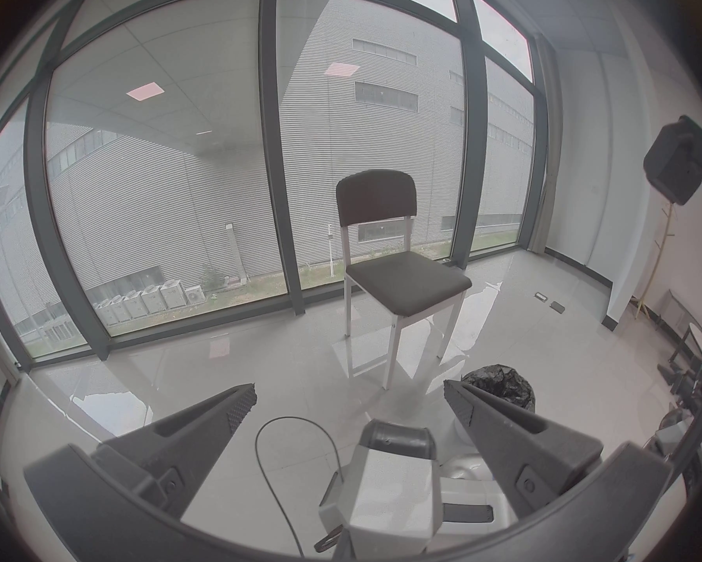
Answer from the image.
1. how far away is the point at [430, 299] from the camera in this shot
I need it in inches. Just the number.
23.9
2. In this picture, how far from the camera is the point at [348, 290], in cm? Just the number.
91.9
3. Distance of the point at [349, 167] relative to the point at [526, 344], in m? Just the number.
1.473
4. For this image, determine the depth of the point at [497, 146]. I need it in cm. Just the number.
145.2
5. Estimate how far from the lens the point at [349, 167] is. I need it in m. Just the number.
1.109
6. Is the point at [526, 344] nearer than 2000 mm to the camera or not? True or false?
true
